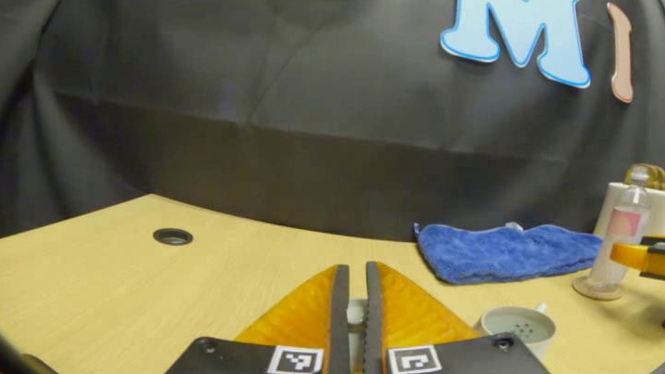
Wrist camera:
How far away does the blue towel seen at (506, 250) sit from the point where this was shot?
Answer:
Around 0.433 m
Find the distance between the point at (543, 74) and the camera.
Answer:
Around 0.452 m
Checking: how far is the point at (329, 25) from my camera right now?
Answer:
Around 0.439 m
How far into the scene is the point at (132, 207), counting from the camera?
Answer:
Around 0.451 m
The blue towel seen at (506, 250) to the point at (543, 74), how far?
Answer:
Around 0.405 m
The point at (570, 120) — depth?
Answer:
Around 0.478 m
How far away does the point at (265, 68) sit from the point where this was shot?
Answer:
Around 0.452 m
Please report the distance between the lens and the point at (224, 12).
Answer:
Around 0.420 m
